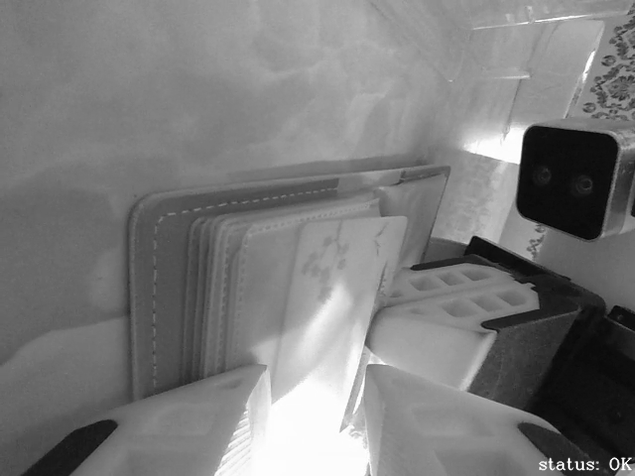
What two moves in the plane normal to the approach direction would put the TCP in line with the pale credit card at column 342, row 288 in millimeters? 8 mm right, then 11 mm up.
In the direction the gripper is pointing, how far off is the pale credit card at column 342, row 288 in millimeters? Roughly 25 mm.
